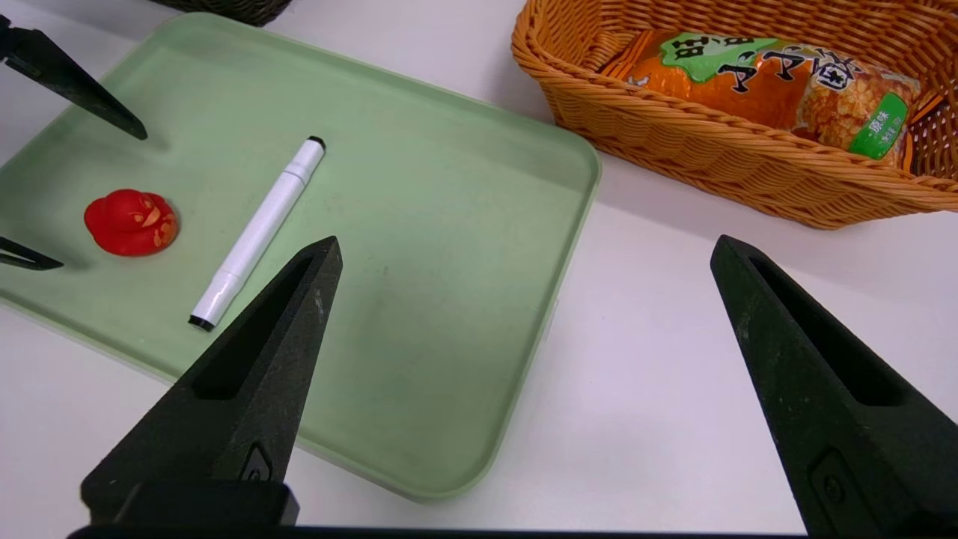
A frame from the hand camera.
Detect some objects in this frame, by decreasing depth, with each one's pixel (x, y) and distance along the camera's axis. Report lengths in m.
brown wicker basket: [562, 44], 0.359 m
green tray: [456, 220], 0.337 m
white marker pen: [260, 230], 0.312 m
orange snack bag: [821, 95], 0.293 m
red rubber duck: [123, 222], 0.287 m

